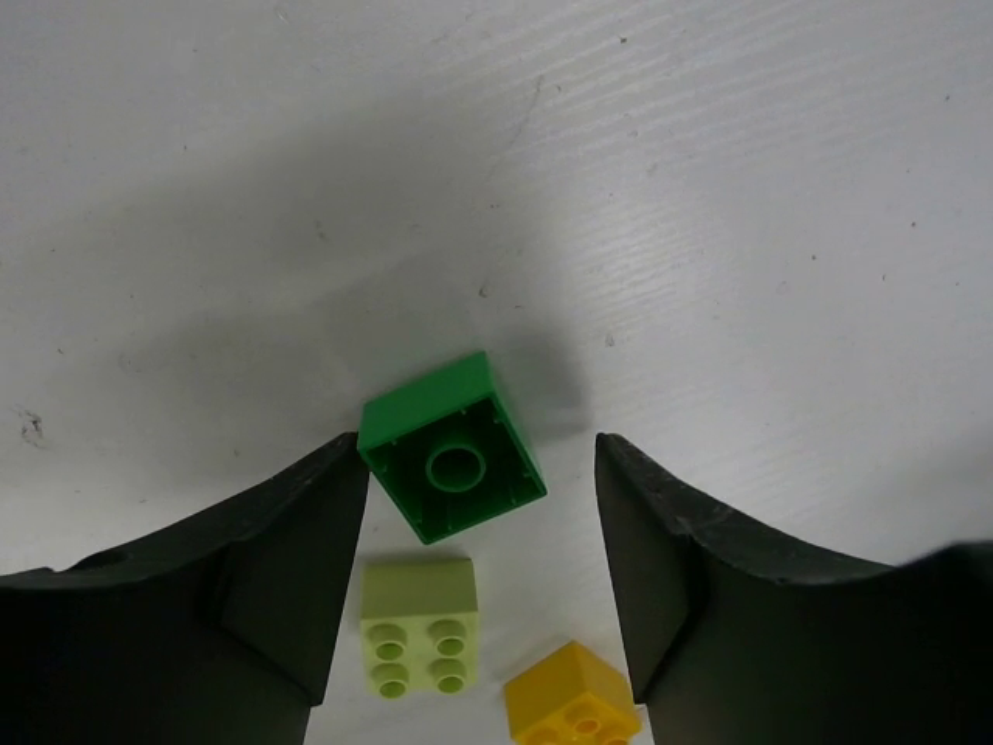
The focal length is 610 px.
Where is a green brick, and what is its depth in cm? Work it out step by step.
Pixel: (439, 438)
Edge pixels: (412, 381), (478, 522)
Apparent size = √((478 − 412)² + (522 − 381)²) = 156 px
True size ≈ 3.6 cm
Distance = focal length × true size / apparent size = 610 × 3.6 / 156 = 14.1 cm
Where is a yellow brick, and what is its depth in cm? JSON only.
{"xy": [570, 699], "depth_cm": 18.7}
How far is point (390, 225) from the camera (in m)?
0.128
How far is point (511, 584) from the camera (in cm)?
18.3
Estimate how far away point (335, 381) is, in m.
0.143
